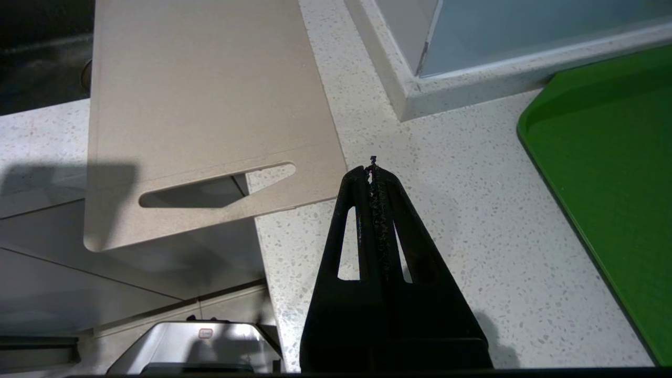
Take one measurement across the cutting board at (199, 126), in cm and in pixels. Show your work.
Physical size: about 24.2 cm
Endpoints: (88, 126), (335, 126)
Size in pixels = 335 - 88 = 247 px
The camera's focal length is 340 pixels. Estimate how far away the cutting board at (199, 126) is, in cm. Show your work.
Distance from the camera = focal length * physical size / size in pixels = 340 * 24.2 / 247 = 33.3 cm
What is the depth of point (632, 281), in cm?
27.9
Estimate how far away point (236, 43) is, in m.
0.357
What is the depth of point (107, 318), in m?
0.907
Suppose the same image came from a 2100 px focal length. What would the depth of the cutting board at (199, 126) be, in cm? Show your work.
Distance from the camera = focal length * physical size / size in pixels = 2100 * 24.2 / 247 = 205.7 cm
